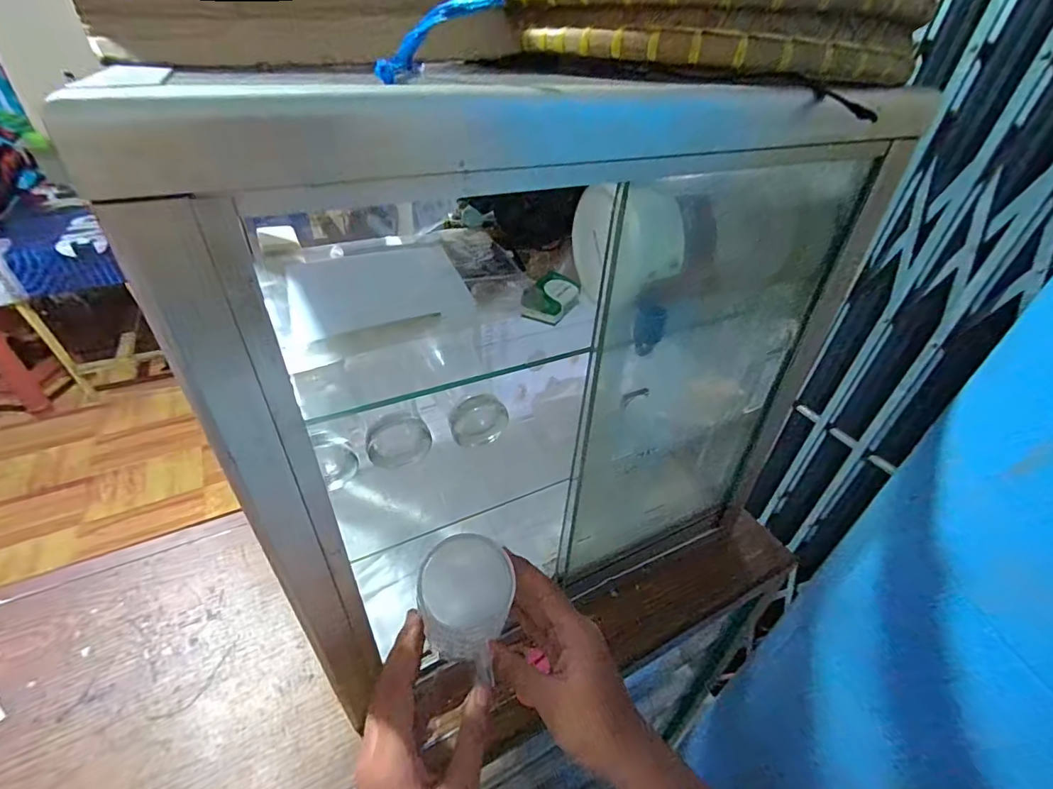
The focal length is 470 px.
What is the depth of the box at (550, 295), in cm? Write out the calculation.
Edge pixels: (521, 298), (578, 298)
Physical size ≈ 4.7 cm
Apparent size = 578 - 521 = 57 px
Distance = focal length × physical size / apparent size = 470 × 4.7 / 57 = 38.8 cm
